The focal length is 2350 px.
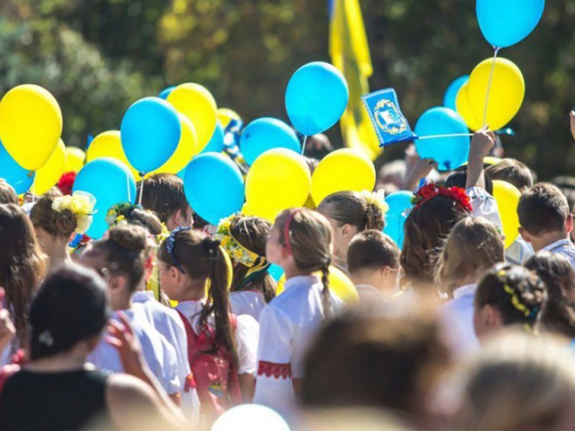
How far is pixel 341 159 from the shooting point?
13896 mm

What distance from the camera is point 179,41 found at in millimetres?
48501

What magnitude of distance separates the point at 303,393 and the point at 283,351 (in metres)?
4.07

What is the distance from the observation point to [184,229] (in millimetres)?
10311

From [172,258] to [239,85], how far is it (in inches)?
1389

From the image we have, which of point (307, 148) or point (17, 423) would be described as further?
point (307, 148)

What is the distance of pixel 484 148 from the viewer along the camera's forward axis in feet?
41.7

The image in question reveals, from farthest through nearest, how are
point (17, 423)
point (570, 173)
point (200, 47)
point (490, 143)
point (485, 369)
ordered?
point (200, 47), point (570, 173), point (490, 143), point (17, 423), point (485, 369)

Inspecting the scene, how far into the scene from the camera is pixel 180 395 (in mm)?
9037

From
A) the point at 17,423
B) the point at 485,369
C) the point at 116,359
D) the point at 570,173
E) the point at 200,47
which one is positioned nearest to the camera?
the point at 485,369

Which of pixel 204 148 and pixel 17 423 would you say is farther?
pixel 204 148

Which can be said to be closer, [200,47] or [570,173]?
[570,173]

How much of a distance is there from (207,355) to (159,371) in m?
1.44

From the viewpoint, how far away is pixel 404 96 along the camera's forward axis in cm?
4245

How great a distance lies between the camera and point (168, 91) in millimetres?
18576

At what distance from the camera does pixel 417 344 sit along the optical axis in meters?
4.74

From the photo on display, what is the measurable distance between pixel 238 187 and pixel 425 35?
2939 cm

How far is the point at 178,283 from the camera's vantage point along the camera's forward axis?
10.2m

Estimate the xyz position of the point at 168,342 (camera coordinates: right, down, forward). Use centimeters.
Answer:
(-45, 48, 894)

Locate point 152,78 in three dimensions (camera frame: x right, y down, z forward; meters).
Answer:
(-2.89, -2.94, 50.42)

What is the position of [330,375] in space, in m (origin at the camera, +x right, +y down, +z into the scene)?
(0.09, 0.32, 4.74)

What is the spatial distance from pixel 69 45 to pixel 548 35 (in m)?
14.2

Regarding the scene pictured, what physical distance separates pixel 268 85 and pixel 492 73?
30522 mm
